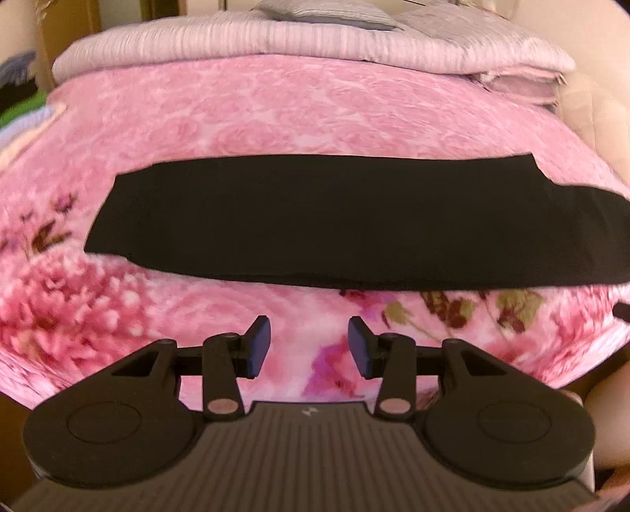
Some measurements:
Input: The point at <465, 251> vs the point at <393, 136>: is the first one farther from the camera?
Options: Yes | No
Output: No
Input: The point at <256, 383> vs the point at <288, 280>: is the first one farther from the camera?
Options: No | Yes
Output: No
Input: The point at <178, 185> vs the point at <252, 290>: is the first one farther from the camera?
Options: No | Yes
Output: Yes
